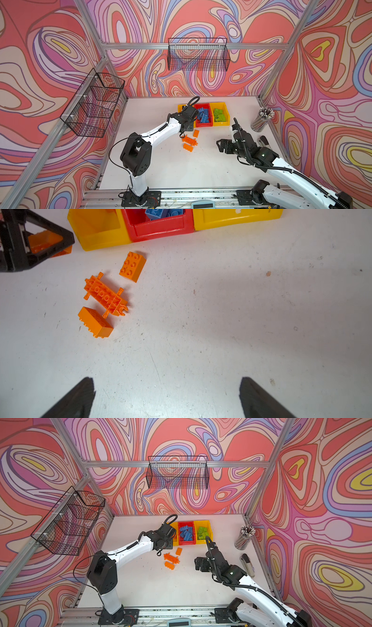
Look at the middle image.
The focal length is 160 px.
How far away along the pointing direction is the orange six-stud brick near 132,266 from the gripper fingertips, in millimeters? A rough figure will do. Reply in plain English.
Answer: 226 mm ahead.
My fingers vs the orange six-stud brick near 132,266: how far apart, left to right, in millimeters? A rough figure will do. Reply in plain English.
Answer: Roughly 57 mm left.
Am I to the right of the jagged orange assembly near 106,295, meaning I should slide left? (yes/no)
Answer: Yes.
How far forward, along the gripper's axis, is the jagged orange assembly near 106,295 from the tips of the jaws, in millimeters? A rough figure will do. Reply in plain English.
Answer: 206 mm in the pointing direction.
